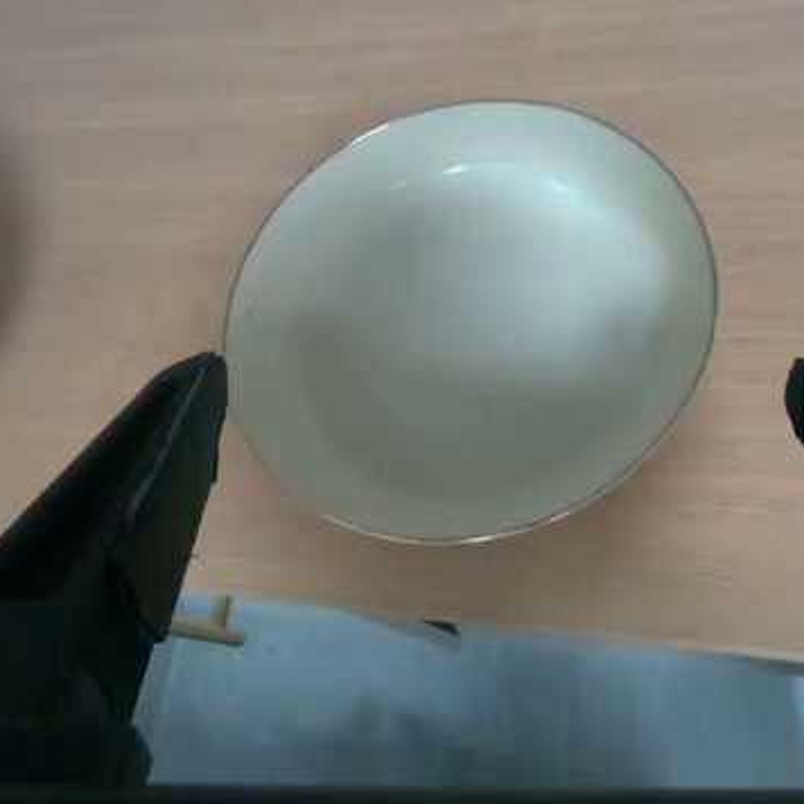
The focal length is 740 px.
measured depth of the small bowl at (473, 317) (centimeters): 24.9
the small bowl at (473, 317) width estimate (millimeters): 157
